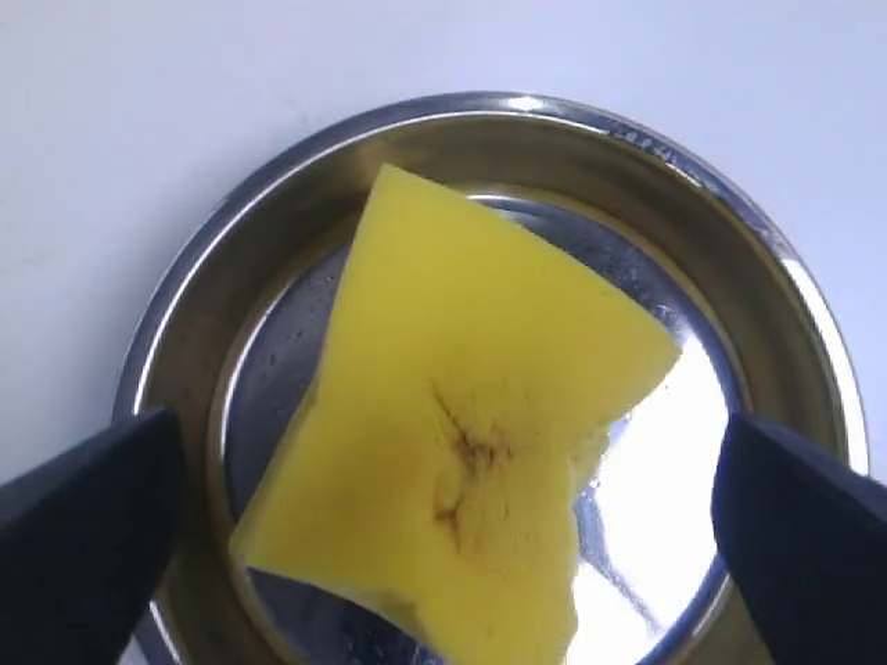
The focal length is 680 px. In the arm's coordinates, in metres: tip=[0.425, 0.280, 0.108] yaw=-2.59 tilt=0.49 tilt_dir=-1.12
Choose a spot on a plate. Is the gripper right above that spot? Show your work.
Plate: pixel (226, 345)
Going straight down, the gripper lands at: (429, 460)
Error right in the image: about -0.068 m
Error up in the image: about 0.033 m
Image right, in the arm's axes = (cos(yaw), sin(yaw)) = (cos(-2.59), sin(-2.59)) = (-0.852, -0.524)
Image up, in the arm's axes = (-sin(yaw), cos(yaw)) = (0.524, -0.852)
Move = error right * image right + error up * image up = -0.068 * (-0.852, -0.524) + 0.033 * (0.524, -0.852) = (0.075, 0.008) m
Goal = tip + move = (0.425, 0.280) + (0.075, 0.008) = (0.500, 0.288) m
Length of the move = sqrt(0.075^2 + 0.008^2) = 0.075 m
Lined up (within 0.02 m)? 0.075 >= 0.02, so no
